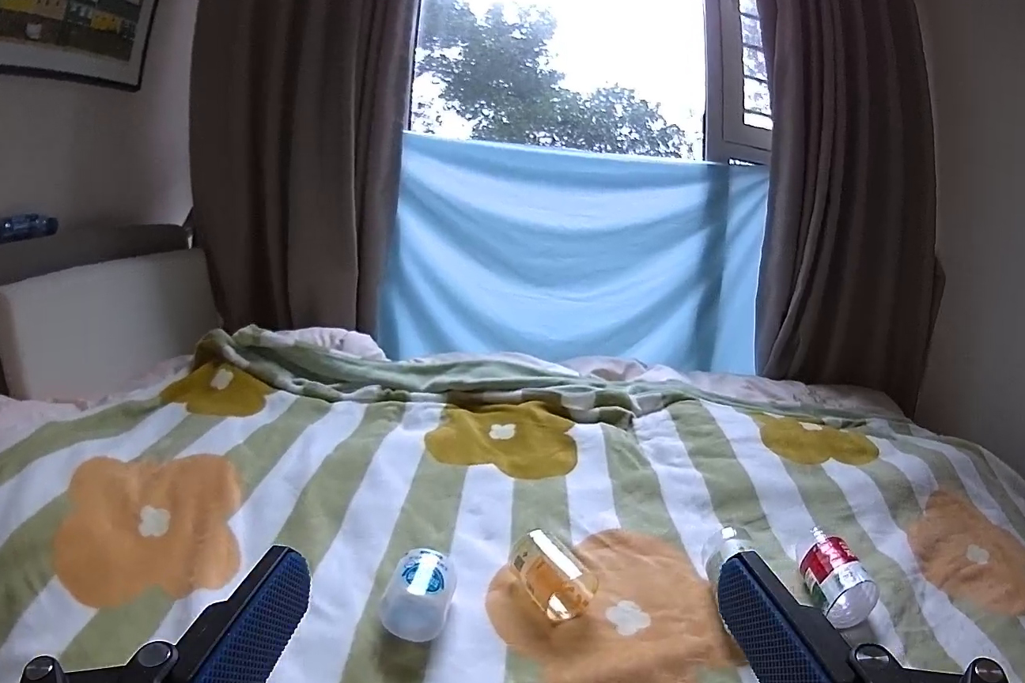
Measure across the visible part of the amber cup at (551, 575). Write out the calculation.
True size ≈ 6.0 cm
Edges: (529, 596), (575, 554)
Apparent size = √((575 - 529)² + (596 - 554)²) = 62 px
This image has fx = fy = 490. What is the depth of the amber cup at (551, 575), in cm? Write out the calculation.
Distance = focal length · true size / apparent size = 490 · 6.0 / 62 = 47.4 cm
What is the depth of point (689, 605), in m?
0.45
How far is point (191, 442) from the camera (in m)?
0.60
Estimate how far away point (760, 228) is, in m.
1.22
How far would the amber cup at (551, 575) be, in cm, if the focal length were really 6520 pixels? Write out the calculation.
Distance = focal length · true size / apparent size = 6520 · 6.0 / 62 = 631.0 cm
